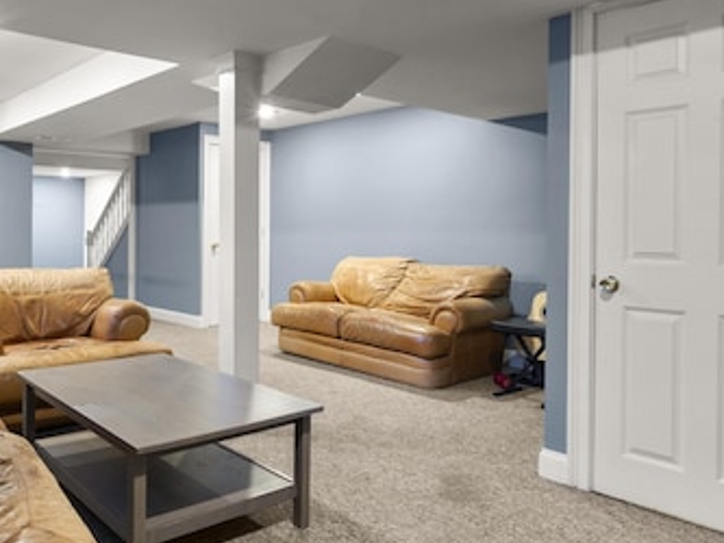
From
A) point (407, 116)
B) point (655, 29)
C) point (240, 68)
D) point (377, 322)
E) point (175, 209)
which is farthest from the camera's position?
point (175, 209)

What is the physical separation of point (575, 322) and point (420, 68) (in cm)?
182

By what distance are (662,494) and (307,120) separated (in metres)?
5.07

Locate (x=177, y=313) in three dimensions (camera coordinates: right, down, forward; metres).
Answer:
(-2.32, 0.52, 7.45)

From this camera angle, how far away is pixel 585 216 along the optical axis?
2921 millimetres

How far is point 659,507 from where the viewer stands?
281cm

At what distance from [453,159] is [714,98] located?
338 cm

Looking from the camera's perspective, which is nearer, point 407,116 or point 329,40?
point 329,40

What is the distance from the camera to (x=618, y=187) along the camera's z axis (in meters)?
2.85

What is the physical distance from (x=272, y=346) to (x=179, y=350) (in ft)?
2.94

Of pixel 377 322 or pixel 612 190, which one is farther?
pixel 377 322

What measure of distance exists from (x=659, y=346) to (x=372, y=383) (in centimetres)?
232

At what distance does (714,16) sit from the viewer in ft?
8.56

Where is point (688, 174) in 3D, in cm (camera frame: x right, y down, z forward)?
(122, -39, 269)

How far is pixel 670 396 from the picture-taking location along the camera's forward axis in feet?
9.14

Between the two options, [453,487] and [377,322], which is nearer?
[453,487]

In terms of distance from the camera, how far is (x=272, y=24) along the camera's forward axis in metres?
2.99

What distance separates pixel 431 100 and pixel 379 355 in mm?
1963

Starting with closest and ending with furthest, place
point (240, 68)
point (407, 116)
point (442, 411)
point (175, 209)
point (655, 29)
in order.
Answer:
point (655, 29)
point (240, 68)
point (442, 411)
point (407, 116)
point (175, 209)

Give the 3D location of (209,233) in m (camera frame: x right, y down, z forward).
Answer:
(-1.82, -0.45, 7.13)

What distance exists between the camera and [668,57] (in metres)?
2.71

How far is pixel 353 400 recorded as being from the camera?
4.24 m

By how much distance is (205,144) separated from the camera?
6.94m
